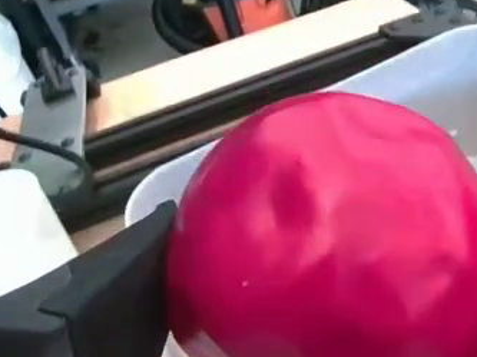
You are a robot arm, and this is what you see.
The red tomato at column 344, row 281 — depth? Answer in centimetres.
The camera is separated from the red tomato at column 344, row 281 by 7.0 cm.
